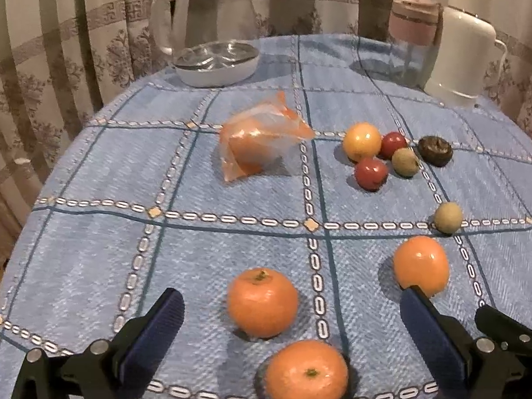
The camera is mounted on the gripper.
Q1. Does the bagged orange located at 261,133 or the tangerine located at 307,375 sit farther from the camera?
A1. bagged orange

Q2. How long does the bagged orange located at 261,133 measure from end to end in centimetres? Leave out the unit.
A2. 7.8

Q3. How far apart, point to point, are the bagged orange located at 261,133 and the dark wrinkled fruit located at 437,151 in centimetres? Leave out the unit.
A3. 19.1

